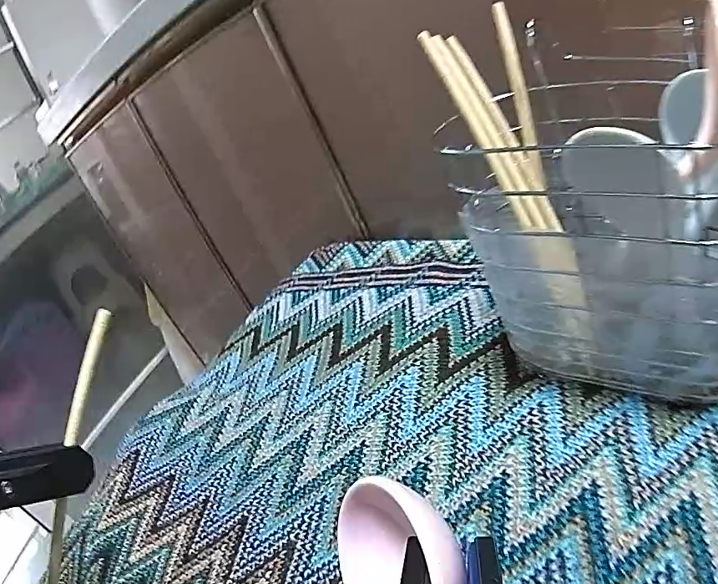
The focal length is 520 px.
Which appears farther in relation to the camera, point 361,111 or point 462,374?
point 361,111

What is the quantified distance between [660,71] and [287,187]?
364 mm

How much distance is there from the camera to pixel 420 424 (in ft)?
0.873

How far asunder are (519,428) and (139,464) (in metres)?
0.265

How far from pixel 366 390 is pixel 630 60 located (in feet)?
0.878

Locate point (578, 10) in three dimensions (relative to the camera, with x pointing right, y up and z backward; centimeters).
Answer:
(12.4, 18.7, -27.0)

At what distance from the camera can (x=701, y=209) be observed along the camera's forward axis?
5.83 inches

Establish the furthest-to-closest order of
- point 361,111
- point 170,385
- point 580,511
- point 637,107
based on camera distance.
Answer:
point 170,385 → point 361,111 → point 637,107 → point 580,511

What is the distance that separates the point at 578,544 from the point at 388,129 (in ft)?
1.123

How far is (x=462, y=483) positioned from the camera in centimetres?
22.2

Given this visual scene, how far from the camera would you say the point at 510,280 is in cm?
23.0

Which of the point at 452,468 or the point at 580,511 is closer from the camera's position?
the point at 580,511

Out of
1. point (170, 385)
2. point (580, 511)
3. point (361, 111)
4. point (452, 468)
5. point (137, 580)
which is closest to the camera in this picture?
point (580, 511)

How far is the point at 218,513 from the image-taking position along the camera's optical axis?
27.6cm

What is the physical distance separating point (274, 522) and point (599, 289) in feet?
0.652

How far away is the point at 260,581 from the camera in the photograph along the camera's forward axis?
22.3cm

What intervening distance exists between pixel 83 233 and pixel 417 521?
2.364 metres

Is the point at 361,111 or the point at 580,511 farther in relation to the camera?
the point at 361,111

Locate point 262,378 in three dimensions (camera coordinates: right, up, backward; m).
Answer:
(-0.071, -0.060, -0.371)

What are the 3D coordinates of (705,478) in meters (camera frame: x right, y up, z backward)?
(0.141, -0.070, -0.165)

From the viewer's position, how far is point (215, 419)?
0.353 m

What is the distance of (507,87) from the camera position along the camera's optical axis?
13.09 inches

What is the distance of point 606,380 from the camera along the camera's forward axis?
0.742 feet
